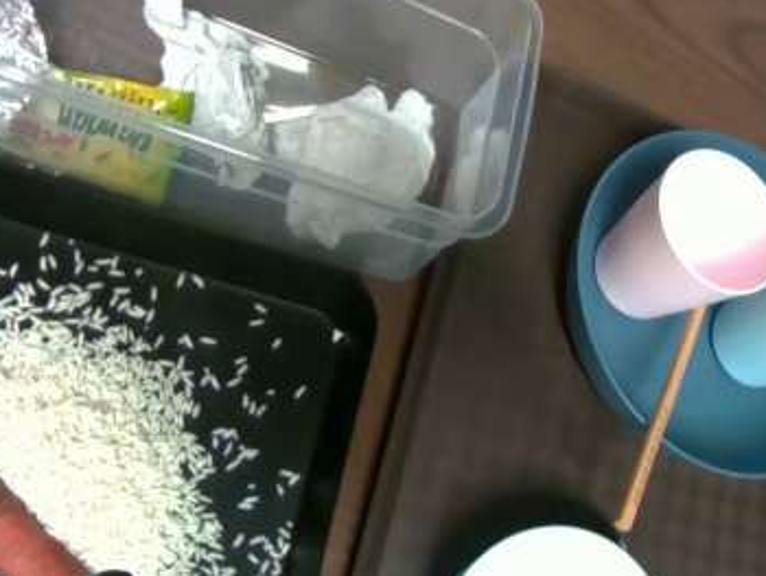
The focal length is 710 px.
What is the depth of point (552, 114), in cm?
43.8
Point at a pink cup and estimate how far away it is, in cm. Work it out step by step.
Position in the image: (690, 250)
Endpoints: (632, 317), (761, 179)
Span in the image = √((761 − 632)² + (317 − 179)²) = 189 px
Actual span ≈ 9.8 cm
Distance = focal length × actual span / span in the image = 710 × 9.8 / 189 = 36.8 cm
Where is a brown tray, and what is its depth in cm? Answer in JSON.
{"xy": [511, 450], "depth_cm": 37.8}
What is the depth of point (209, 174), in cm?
29.1
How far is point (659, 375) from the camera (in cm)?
42.0
